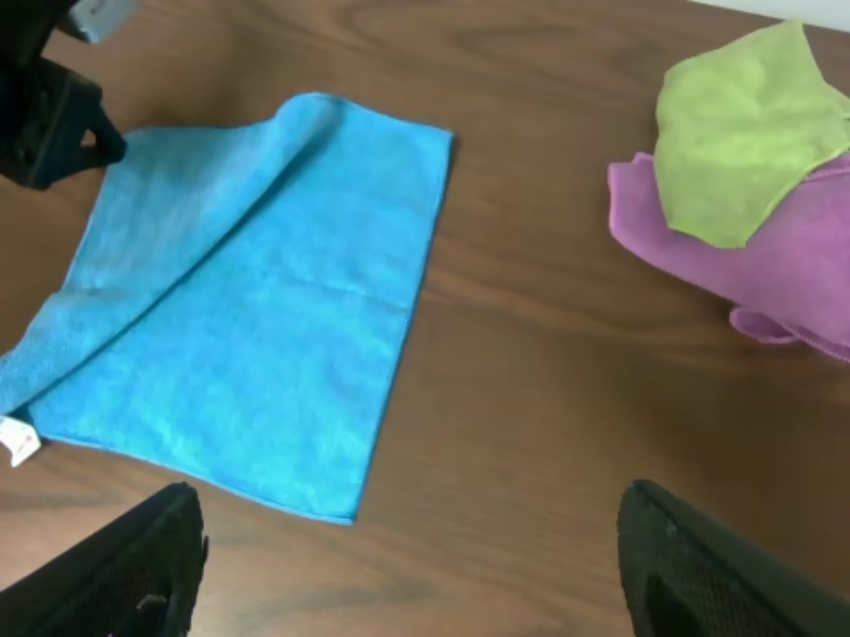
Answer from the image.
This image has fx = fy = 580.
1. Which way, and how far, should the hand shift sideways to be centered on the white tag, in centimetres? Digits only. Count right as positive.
-24.7
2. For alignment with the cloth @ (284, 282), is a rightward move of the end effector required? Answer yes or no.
No
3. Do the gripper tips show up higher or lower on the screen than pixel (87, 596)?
Higher
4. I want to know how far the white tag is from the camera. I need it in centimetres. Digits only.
35.9
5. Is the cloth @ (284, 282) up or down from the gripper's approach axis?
down
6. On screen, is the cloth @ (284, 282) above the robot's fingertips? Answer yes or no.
Yes
